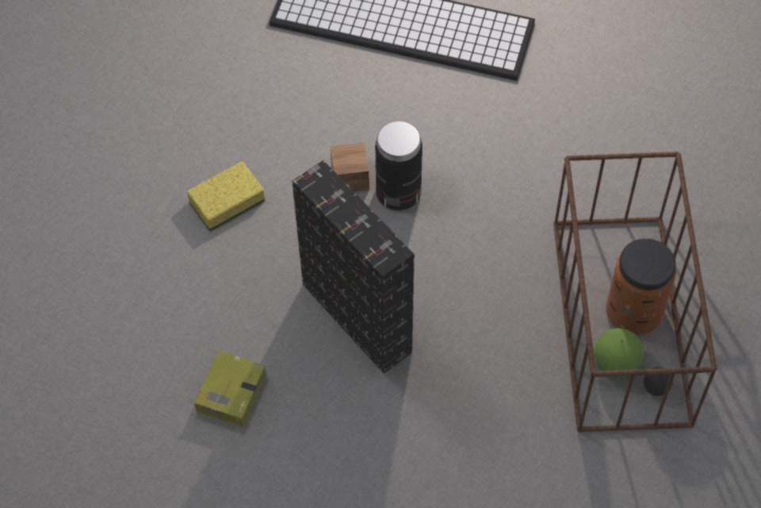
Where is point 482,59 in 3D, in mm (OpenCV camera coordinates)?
(170, -324, 2571)

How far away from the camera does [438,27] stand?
2.603 meters

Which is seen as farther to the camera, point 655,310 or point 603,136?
point 603,136

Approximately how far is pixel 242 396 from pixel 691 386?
654 millimetres

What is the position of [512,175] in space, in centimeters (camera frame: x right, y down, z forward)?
(21.2, -12.5, 246.8)

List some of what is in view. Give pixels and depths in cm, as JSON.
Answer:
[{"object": "sponge", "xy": [226, 196], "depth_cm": 241.2}, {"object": "keyboard", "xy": [417, 30], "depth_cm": 260.1}]

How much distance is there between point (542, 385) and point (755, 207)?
469mm

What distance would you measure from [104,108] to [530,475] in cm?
93.6

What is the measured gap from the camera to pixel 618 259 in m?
2.234

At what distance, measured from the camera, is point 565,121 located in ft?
8.273

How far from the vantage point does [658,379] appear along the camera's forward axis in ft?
7.333

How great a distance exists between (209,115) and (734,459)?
100.1 centimetres

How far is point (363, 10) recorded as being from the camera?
262.7 centimetres

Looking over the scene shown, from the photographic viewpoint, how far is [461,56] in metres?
2.571

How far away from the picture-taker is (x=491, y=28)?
8.540ft

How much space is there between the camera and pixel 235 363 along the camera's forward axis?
226.8cm

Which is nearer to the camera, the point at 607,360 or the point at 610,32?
the point at 607,360

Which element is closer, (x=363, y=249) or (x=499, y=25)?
(x=363, y=249)
